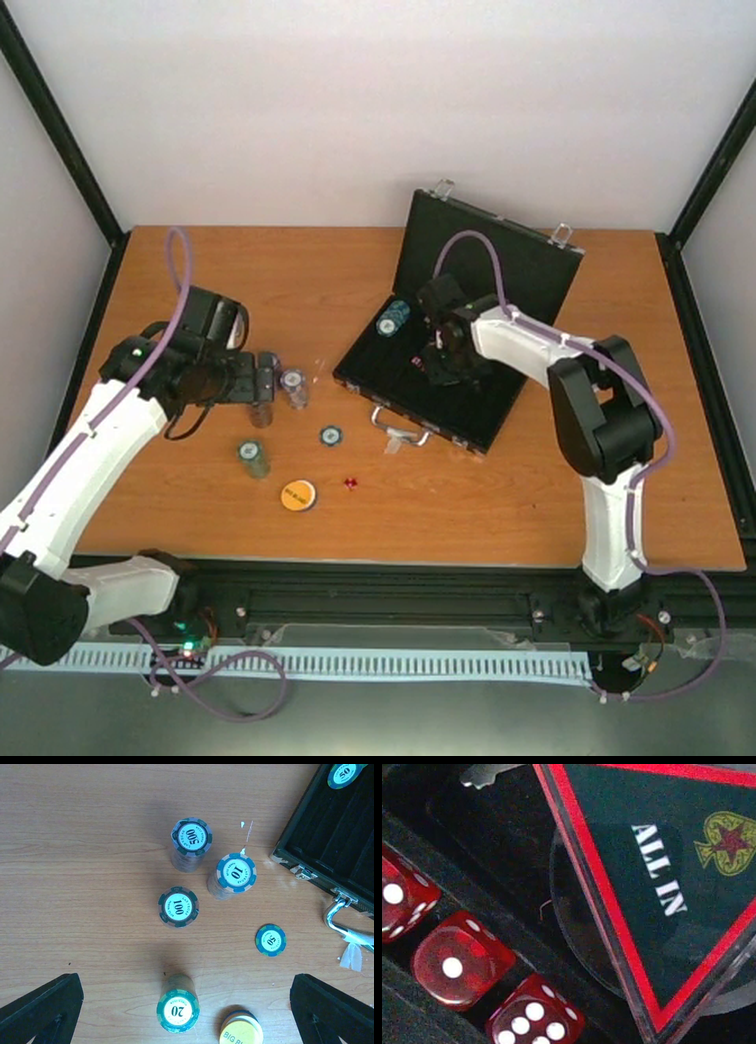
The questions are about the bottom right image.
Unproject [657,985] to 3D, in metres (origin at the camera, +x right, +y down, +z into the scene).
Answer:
(0.018, 0.016, 0.088)

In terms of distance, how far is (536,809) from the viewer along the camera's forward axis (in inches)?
4.01

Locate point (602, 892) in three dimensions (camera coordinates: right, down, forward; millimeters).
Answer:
(7, -2, 88)

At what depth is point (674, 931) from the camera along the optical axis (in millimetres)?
87

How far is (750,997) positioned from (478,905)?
0.061 meters

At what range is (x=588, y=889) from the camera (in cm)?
8.8

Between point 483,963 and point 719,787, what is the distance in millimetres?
57

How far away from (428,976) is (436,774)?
4.2 centimetres

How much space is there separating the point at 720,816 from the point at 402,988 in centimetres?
7.4

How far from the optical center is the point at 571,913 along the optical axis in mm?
93

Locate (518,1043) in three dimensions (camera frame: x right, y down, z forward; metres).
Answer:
(-0.010, 0.029, 0.089)

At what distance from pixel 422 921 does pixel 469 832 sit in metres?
0.023

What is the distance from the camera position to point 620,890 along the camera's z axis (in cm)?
8.8

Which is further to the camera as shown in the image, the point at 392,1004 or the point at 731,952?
the point at 392,1004

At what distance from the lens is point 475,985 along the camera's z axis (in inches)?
3.54

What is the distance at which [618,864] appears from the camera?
8.8cm

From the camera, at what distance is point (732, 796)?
84mm

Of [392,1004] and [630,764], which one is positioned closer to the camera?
[630,764]

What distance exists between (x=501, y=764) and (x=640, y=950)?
0.165 ft

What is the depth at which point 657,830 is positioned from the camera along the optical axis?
8.7 cm

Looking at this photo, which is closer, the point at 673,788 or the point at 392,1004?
the point at 673,788
